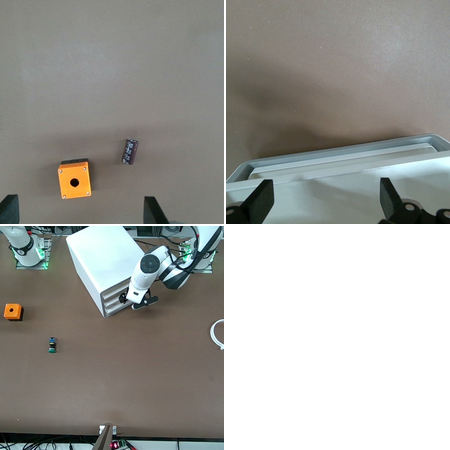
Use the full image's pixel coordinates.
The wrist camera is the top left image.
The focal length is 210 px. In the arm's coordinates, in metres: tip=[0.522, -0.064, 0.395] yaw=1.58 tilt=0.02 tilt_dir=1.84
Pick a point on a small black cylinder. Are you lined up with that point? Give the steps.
Small black cylinder: pixel (129, 151)
Where the gripper would land: (88, 129)
Offset right in the image ~ 0.105 m
Offset up in the image ~ -0.054 m
Image right, in the arm's axes = (cos(yaw), sin(yaw)) = (cos(1.58), sin(1.58)) = (-0.009, 1.000)
Image up, in the arm's axes = (-sin(yaw), cos(yaw)) = (-1.000, -0.009)
Move = offset right * image right + offset up * image up = 0.105 * (-0.009, 1.000) + (-0.054) * (-1.000, -0.009) = (0.053, 0.105) m
Target = tip + move = (0.522, -0.064) + (0.053, 0.105) = (0.575, 0.041) m
Length of the move = sqrt(0.053**2 + 0.105**2) = 0.118 m
Lined up (within 0.02 m)? 0.118 >= 0.02, so no
